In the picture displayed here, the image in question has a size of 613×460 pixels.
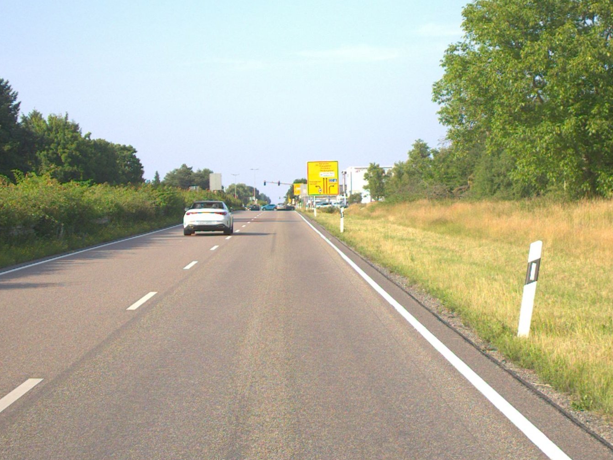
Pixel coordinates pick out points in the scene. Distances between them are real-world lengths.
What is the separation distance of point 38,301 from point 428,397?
11.3 meters

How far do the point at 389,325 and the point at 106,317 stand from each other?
354cm

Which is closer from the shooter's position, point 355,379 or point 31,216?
point 355,379

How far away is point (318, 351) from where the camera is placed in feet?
50.1

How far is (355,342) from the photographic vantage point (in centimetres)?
1623

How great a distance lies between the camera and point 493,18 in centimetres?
6029

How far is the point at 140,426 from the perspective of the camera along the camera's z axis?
10444 millimetres

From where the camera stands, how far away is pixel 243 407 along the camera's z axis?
1128 cm

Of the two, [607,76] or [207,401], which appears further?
[607,76]

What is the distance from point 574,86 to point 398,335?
42048 mm

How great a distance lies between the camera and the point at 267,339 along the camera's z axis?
1651 cm

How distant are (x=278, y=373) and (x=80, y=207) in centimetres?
3544

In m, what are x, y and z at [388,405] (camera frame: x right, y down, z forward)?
(0.60, 1.28, 11.49)

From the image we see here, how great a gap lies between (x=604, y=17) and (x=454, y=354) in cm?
5014

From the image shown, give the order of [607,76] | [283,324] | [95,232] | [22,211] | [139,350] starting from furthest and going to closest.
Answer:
[607,76], [95,232], [22,211], [283,324], [139,350]

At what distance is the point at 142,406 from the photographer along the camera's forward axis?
1131 cm

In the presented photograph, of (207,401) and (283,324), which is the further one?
(283,324)

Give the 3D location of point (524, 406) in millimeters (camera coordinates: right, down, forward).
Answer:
(1595, 1285, 11473)

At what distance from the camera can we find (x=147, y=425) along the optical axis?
10370mm

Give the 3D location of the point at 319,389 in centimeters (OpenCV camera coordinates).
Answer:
(10, 125, 1243)

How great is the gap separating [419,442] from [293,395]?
228cm

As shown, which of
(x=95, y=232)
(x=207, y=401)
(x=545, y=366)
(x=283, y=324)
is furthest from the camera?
(x=95, y=232)

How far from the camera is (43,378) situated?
12987 mm
